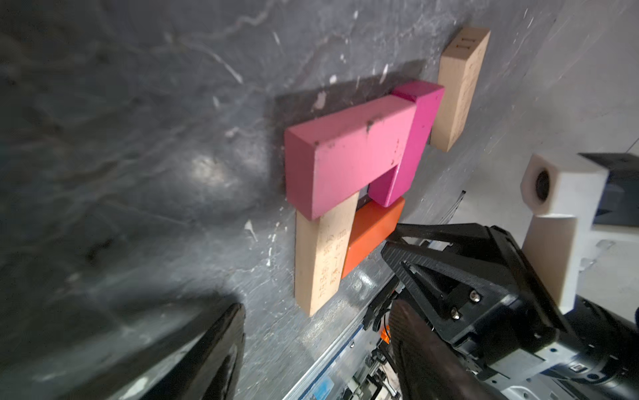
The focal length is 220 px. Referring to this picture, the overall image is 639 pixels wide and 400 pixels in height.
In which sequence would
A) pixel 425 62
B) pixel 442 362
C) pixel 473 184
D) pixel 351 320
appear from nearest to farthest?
pixel 442 362 → pixel 425 62 → pixel 351 320 → pixel 473 184

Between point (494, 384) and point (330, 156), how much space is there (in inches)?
7.93

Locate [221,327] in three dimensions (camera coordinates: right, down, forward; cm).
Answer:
(-3.4, 4.4, 7.7)

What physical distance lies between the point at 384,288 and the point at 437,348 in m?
0.32

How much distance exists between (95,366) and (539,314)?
20.2 cm

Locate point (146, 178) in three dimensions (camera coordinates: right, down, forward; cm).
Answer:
(-3.8, -0.3, 5.0)

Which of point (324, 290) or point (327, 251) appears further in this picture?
point (324, 290)

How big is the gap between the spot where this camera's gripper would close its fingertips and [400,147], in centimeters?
8.0

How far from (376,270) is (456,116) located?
175 millimetres

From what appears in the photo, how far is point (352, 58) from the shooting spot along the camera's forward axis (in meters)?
0.08

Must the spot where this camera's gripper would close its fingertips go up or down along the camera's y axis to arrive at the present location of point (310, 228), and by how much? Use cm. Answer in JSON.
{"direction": "up", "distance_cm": 3.6}

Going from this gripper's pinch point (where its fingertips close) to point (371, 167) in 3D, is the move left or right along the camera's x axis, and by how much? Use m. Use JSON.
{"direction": "right", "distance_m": 0.021}

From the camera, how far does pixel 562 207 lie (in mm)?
121

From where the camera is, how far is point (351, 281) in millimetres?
207

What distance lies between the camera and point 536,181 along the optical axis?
0.13m

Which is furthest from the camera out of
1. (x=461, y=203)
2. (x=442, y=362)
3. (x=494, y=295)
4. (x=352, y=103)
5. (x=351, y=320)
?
(x=461, y=203)

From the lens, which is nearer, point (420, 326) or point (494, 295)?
point (420, 326)

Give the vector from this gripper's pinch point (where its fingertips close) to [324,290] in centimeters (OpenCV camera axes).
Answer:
(0.3, 0.1, 2.8)

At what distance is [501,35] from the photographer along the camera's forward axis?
0.19 meters

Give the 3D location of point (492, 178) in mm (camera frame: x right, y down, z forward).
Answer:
(408, -29, 523)

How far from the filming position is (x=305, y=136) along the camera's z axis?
6.7 centimetres

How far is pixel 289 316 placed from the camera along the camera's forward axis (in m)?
0.14

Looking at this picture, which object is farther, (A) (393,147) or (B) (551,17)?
(B) (551,17)

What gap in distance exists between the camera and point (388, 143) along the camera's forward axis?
93mm

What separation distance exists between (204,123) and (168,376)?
2.44 inches

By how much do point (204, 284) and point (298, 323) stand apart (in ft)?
0.34

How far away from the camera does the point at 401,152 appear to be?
0.11 meters
